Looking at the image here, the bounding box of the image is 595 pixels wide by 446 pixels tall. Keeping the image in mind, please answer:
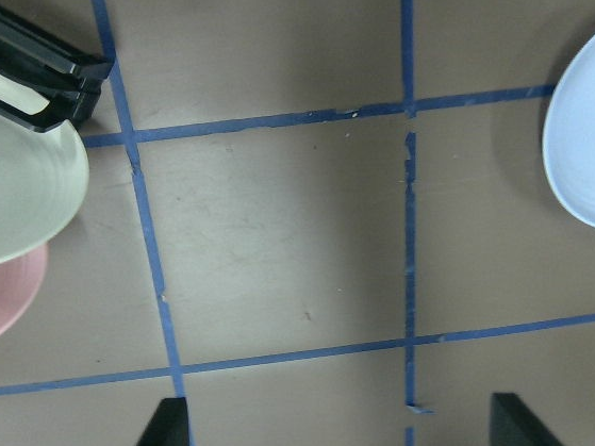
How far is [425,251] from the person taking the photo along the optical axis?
1.566 feet

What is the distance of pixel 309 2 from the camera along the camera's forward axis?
0.393 metres

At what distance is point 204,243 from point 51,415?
25.4 centimetres

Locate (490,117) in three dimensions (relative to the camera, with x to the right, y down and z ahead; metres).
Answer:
(0.170, -0.093, 0.437)

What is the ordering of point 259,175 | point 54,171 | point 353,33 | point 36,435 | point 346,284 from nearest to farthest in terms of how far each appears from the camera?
point 54,171, point 353,33, point 259,175, point 346,284, point 36,435

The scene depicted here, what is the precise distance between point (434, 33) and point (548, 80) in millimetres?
112

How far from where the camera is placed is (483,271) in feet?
1.609

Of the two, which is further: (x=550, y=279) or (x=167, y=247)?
(x=550, y=279)

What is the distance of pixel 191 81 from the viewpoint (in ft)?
1.335

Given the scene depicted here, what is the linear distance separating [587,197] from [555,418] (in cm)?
27.2

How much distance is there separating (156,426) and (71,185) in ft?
0.929

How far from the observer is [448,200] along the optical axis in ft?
1.513

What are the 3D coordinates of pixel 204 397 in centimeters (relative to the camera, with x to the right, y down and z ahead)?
(-9.7, 18.4, 51.6)

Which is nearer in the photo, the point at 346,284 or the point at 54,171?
the point at 54,171

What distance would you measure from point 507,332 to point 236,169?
329mm

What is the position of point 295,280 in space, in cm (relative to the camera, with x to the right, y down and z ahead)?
(-0.2, 5.6, 47.8)

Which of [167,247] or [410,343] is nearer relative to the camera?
[167,247]

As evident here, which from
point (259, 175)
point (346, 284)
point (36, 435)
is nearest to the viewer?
point (259, 175)

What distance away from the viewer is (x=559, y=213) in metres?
0.475

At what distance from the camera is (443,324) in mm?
508

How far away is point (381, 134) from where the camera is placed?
435 mm

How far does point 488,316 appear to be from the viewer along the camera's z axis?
1.670 feet

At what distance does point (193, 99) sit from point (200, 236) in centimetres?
12.3
